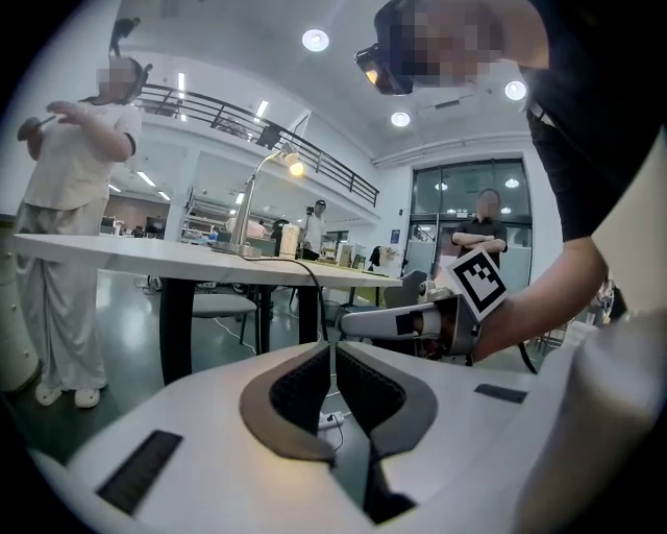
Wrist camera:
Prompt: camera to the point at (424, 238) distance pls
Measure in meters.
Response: Estimated at 4.295 meters.

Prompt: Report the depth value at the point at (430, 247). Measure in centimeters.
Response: Approximately 413.4 centimeters.

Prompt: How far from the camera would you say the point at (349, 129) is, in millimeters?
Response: Roughly 4101 millimeters from the viewpoint.

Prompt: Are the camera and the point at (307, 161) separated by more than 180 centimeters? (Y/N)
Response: Y.

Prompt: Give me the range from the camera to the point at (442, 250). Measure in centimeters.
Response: Its depth is about 386.1 centimeters.

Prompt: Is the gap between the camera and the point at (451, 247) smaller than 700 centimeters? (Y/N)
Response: Y.

